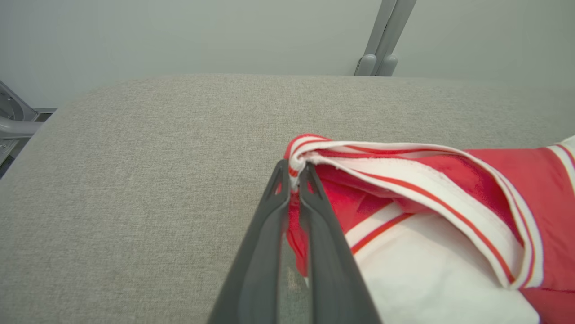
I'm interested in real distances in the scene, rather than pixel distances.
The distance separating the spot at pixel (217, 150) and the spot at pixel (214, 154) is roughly 0.5 centimeters.
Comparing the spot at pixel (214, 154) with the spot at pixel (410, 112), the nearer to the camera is the spot at pixel (214, 154).
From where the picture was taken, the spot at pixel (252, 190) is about 18.6 centimeters away.
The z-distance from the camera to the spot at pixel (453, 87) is 29.1 centimeters.
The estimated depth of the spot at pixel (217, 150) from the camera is 20.9 centimeters.
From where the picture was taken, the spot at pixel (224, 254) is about 15.7 centimeters away.
